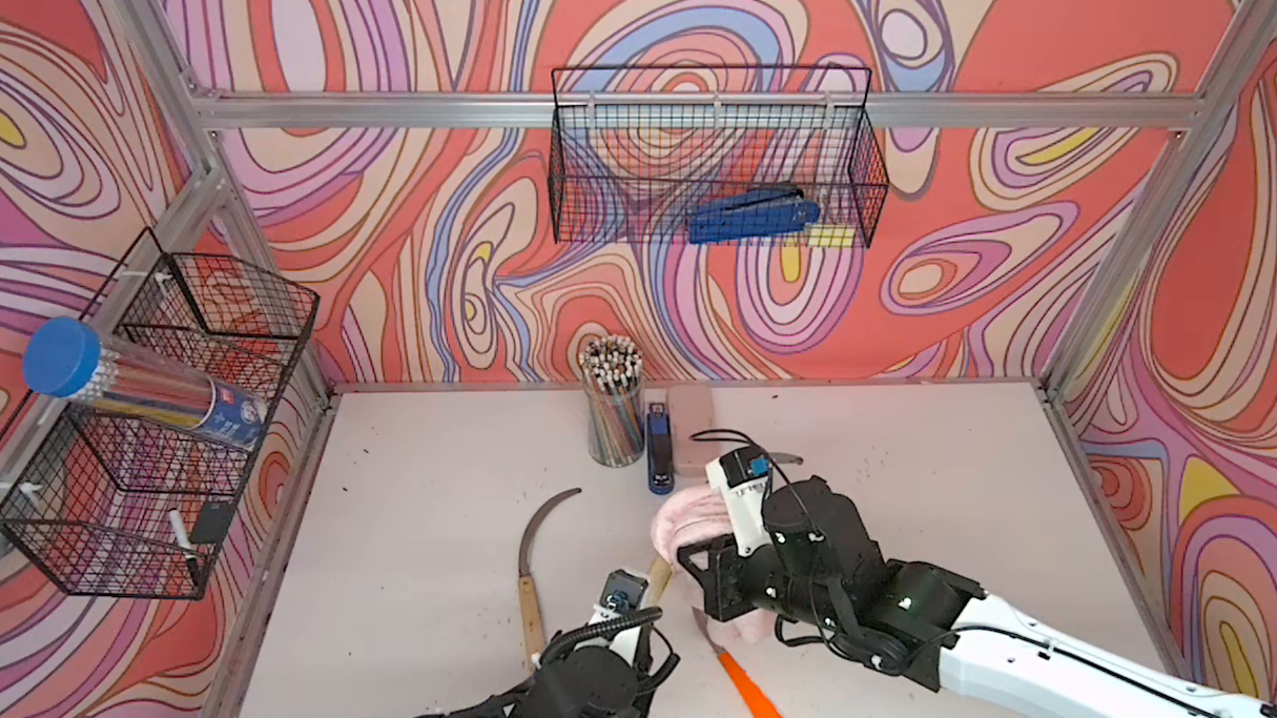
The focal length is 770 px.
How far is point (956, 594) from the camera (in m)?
0.560
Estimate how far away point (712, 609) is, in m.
0.671
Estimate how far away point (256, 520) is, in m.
1.081
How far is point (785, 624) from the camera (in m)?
0.673
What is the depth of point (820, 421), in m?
1.184
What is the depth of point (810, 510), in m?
0.571
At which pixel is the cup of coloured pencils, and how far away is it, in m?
(615, 418), 1.051 m
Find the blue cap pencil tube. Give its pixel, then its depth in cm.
(204, 401), 74.2 cm
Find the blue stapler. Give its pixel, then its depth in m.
(659, 424), 1.140 m
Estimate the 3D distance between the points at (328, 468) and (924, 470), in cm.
87.6
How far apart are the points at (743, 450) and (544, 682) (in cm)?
26.1
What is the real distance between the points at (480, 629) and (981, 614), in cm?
63.2
